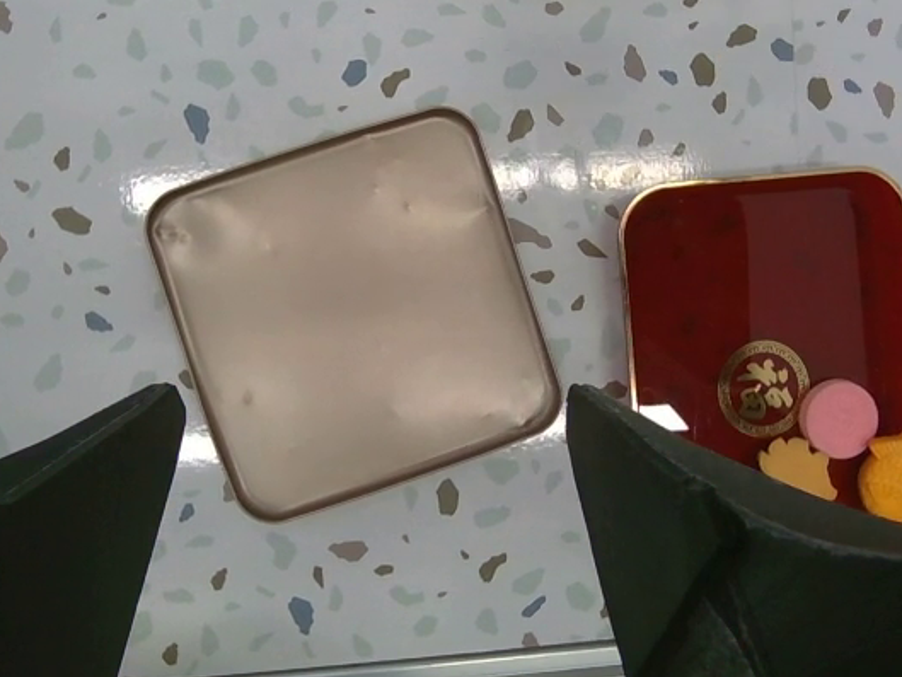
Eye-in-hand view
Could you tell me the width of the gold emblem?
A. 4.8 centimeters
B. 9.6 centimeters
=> A. 4.8 centimeters
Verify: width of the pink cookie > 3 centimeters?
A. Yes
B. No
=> A. Yes
